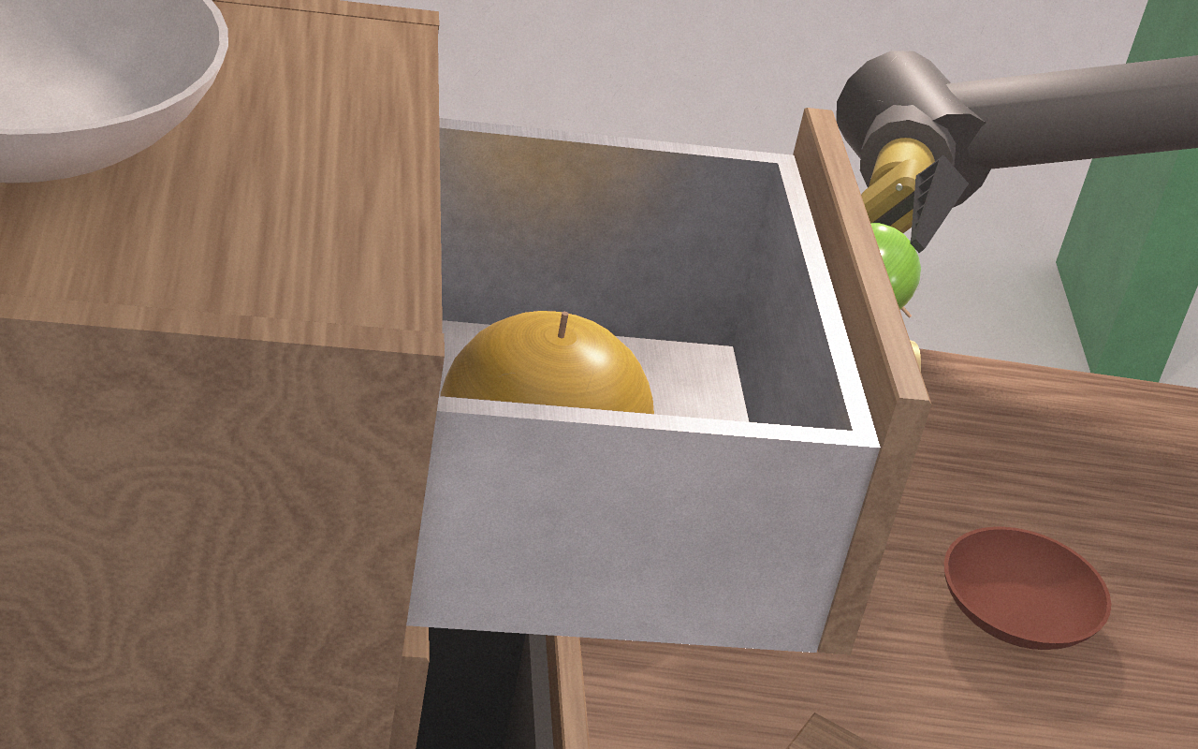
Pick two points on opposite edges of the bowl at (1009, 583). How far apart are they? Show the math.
True size ≈ 11.7 cm
Opposite edges: (945, 562), (1108, 616)
Size in pixels = sqrt((1108 - 945)^2 + (616 - 562)^2) = 172 px
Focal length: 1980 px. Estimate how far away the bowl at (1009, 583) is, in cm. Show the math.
Distance from the camera = focal length * true size / size in pixels = 1980 * 11.7 / 172 = 134.7 cm
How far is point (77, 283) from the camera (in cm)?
60.6
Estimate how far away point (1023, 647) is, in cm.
134.6
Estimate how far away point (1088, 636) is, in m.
1.341
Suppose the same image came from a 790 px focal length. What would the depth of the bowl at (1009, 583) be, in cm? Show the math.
Distance from the camera = focal length * true size / size in pixels = 790 * 11.7 / 172 = 53.7 cm
